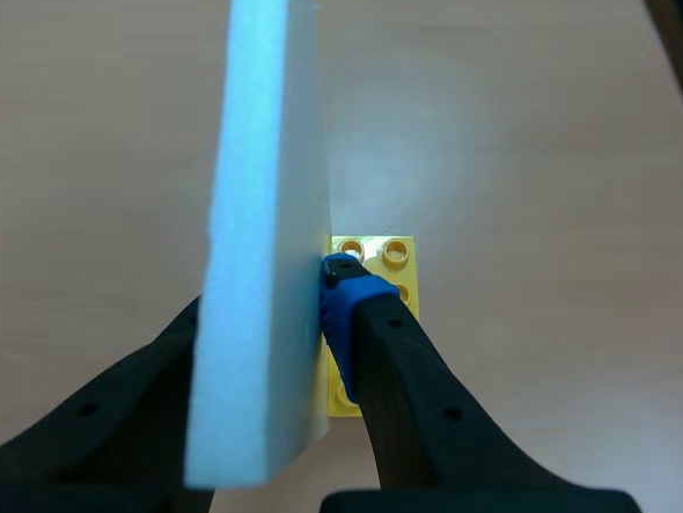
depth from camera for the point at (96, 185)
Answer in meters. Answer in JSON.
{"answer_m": 0.198}
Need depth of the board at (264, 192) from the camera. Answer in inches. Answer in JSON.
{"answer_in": 2.6}
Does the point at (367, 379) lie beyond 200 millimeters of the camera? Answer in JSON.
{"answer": false}
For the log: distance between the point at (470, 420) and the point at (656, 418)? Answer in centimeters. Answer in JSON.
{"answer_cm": 15.8}
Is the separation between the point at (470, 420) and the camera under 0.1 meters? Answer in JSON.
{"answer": true}
